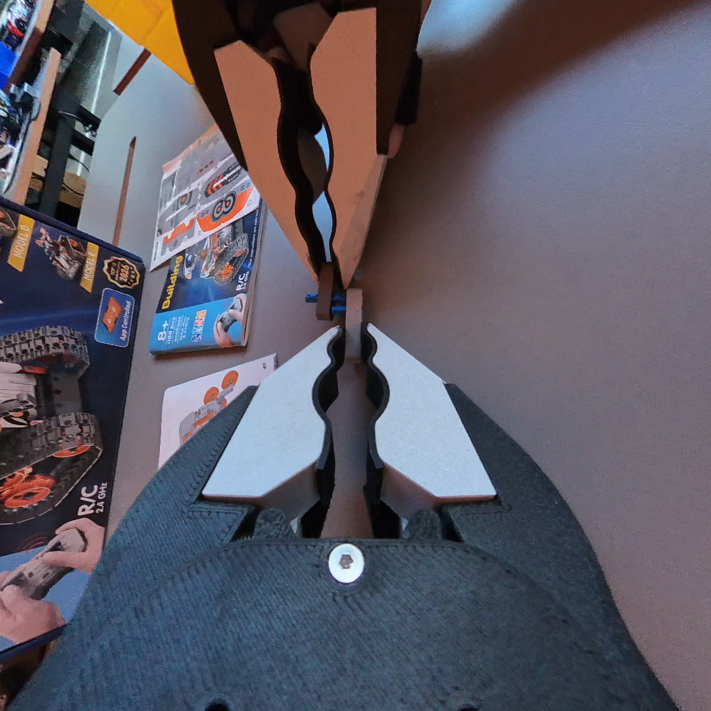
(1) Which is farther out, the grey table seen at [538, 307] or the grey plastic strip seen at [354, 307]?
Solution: The grey plastic strip.
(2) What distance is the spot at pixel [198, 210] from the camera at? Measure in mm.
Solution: 271 mm.
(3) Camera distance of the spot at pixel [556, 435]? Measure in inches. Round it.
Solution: 4 in.
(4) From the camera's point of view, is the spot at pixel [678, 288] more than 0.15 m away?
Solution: No.
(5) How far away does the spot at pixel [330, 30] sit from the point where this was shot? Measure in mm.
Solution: 104 mm.
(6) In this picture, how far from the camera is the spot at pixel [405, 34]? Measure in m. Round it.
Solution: 0.10 m.
